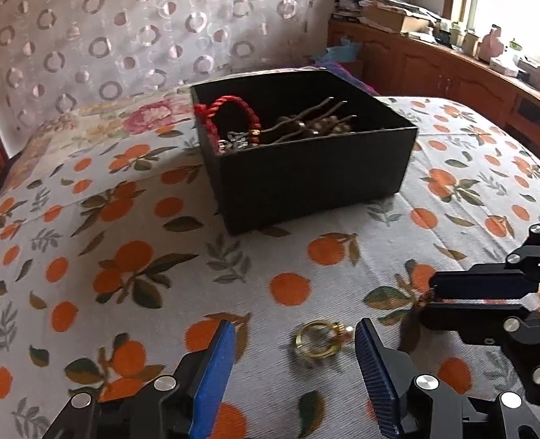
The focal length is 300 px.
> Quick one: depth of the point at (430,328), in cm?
Maybe 12.4 cm.
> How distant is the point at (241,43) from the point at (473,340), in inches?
My estimate is 84.2 in.
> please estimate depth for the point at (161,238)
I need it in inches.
Somewhere near 7.0 in.
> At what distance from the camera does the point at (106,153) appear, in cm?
I'd estimate 26.6 cm.
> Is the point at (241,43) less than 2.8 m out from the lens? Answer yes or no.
Yes
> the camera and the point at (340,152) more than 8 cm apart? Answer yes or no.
Yes
